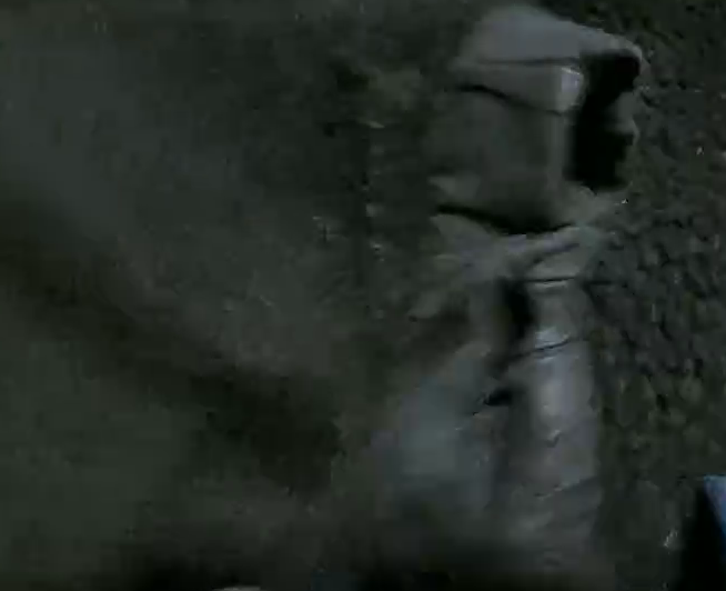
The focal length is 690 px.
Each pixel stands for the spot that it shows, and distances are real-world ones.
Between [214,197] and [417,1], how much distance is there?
0.067 m

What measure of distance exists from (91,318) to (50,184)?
0.037m

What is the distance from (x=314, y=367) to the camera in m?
0.138

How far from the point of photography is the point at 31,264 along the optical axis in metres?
0.159

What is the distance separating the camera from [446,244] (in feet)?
0.462

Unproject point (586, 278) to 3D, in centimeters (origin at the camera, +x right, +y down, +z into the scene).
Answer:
(4.5, -0.4, 13.3)

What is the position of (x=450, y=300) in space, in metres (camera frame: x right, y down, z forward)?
(0.018, 0.001, 0.137)

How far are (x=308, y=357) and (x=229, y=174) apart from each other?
0.156 feet

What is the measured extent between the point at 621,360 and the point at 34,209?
0.470 feet

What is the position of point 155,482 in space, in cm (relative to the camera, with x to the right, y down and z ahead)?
(-4.5, 3.8, 13.6)

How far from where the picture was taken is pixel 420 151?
146mm

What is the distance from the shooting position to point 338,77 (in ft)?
0.517

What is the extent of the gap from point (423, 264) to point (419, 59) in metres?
0.049

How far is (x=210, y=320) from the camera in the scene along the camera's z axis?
14.5 cm

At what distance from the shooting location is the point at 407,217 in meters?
0.145

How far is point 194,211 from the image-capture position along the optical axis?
0.153m

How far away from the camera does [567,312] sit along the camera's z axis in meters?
0.132

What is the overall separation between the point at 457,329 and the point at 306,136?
0.191 feet
